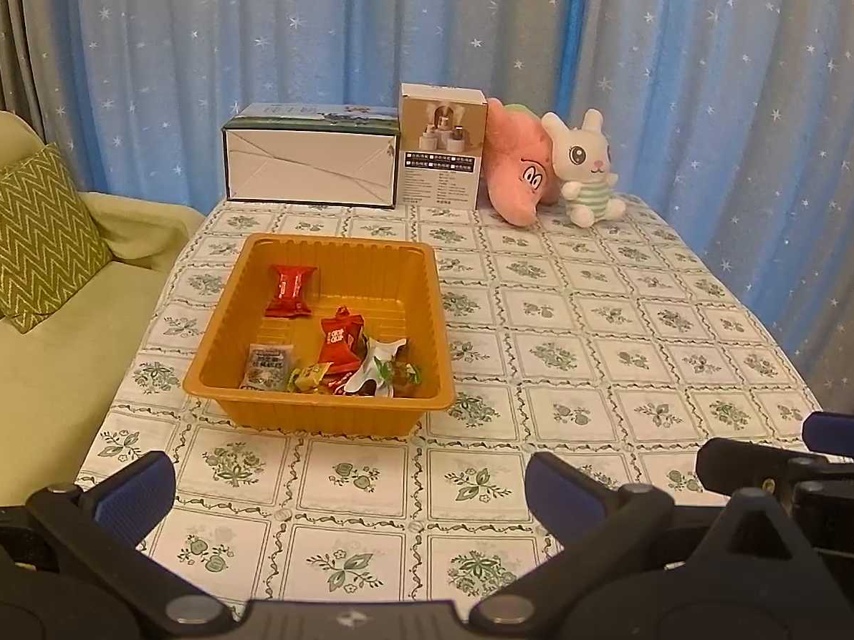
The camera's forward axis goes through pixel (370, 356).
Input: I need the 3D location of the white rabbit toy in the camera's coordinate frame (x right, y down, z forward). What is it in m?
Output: (0.362, -0.268, 0.759)
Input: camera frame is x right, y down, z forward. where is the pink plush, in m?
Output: (0.267, -0.289, 0.799)
